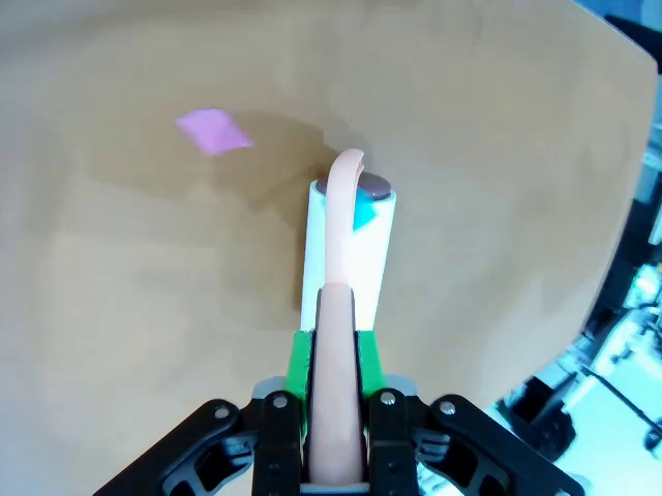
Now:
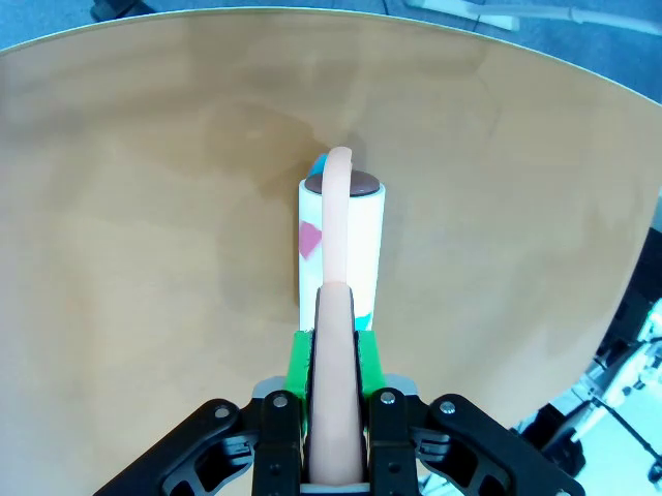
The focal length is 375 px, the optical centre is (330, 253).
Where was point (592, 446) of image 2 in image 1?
[582, 418]
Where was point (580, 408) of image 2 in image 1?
[567, 381]
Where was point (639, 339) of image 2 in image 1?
[626, 306]
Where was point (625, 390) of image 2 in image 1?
[613, 358]
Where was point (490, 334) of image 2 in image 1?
[482, 285]
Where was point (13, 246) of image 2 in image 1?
out of view
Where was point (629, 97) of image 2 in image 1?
[610, 35]
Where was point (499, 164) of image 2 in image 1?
[480, 83]
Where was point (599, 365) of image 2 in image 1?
[584, 337]
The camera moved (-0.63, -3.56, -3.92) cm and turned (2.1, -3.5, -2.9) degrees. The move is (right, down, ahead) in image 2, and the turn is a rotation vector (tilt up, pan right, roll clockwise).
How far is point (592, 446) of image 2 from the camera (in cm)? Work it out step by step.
In image 1: (582, 418)
Lens distortion: too large to triangulate
Estimated depth ~ 254.0 cm
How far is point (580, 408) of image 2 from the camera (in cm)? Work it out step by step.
In image 1: (567, 381)
Lens distortion: too large to triangulate
Estimated depth ~ 202.7 cm
